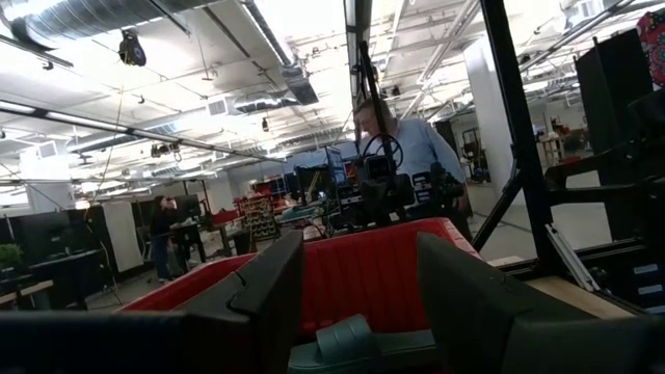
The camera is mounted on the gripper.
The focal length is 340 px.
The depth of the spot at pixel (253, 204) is 18.1 feet.
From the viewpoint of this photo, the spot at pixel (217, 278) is 2.0 feet away.
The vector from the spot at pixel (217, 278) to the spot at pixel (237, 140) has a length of 18.3 feet.
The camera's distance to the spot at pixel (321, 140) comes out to 18.8 feet.
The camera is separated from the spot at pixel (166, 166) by 18.7 feet.
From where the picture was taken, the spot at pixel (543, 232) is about 2.4 feet away.
